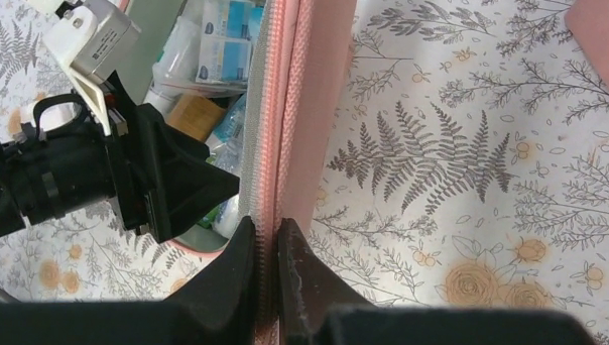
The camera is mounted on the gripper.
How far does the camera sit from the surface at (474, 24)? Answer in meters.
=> 0.391 meters
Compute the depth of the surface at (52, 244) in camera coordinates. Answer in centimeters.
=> 54.8 centimeters
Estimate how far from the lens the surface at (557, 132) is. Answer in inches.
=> 14.3 inches
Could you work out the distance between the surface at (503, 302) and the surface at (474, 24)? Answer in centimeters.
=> 23.7 centimeters
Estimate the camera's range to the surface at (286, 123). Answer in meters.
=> 0.124 meters
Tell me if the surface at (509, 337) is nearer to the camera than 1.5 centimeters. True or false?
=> false
